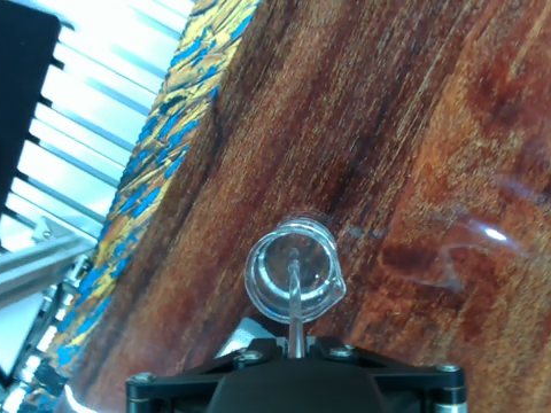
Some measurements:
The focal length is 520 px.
what depth is the point at [137, 267] at
[A] 974 millimeters
[B] 302 millimeters
[C] 543 millimeters
[D] 1750 millimeters
=> [C] 543 millimeters
Depth estimate for the point at [264, 226], please.
[A] 527 millimeters
[B] 903 millimeters
[C] 1550 millimeters
=> [A] 527 millimeters
What depth would a depth sensor at the camera report for the point at [385, 82]?
[A] 502 millimeters
[B] 174 millimeters
[C] 352 millimeters
[D] 247 millimeters
=> [A] 502 millimeters
does the point at [82, 332] exceed 300 millimeters in distance from the camera
[A] No
[B] Yes
=> [B] Yes
If I'm looking through this camera, how far away is the point at [483, 22]?
[A] 882 millimeters
[B] 487 millimeters
[C] 269 millimeters
=> [B] 487 millimeters
